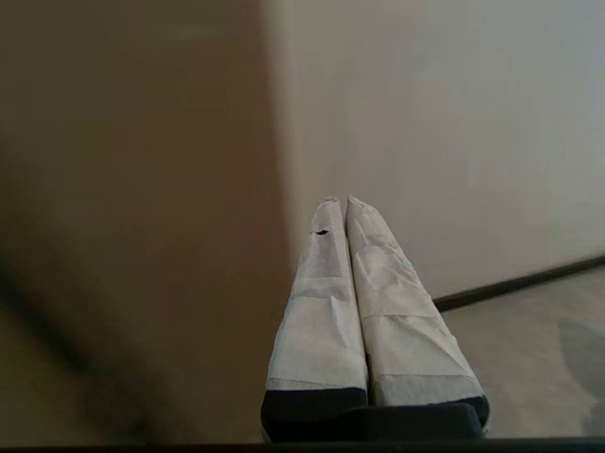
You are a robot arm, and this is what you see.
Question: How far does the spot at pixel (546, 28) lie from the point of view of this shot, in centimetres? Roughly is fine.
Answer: 48 centimetres

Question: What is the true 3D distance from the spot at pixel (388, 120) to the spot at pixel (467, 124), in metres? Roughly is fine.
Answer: 0.11 metres

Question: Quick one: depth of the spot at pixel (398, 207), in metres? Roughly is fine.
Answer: 0.69 metres

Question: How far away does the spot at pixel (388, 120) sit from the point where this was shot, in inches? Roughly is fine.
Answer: 23 inches

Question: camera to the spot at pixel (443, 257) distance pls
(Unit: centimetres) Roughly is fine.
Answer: 78 centimetres

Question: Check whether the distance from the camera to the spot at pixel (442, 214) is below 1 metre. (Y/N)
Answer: Y

